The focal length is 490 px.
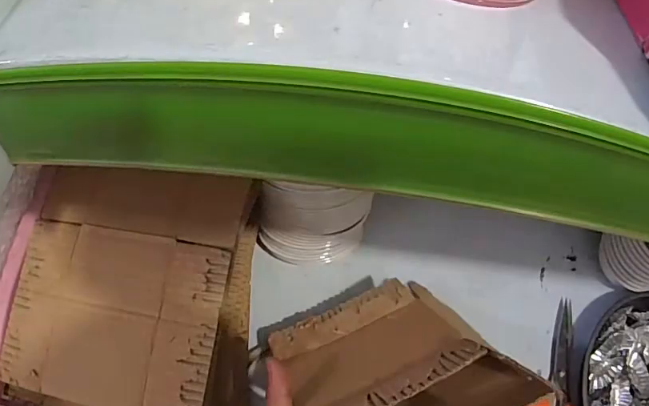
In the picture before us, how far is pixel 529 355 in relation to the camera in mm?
443

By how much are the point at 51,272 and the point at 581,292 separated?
511 millimetres

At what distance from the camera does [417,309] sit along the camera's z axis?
0.380m

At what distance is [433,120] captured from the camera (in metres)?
0.126

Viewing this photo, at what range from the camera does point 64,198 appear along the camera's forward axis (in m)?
0.342

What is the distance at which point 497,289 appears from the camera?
48.7 cm

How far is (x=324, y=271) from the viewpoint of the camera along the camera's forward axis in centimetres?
49.1

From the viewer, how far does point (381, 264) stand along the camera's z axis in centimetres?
48.2

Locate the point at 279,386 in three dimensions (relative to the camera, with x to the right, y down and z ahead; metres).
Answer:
(-0.029, 0.115, 0.293)

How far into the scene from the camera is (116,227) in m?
0.333

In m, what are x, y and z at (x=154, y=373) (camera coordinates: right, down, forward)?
(-0.114, 0.109, 0.297)

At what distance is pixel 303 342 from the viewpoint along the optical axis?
388mm

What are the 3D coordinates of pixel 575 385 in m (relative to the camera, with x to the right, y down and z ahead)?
(0.252, 0.173, 0.417)
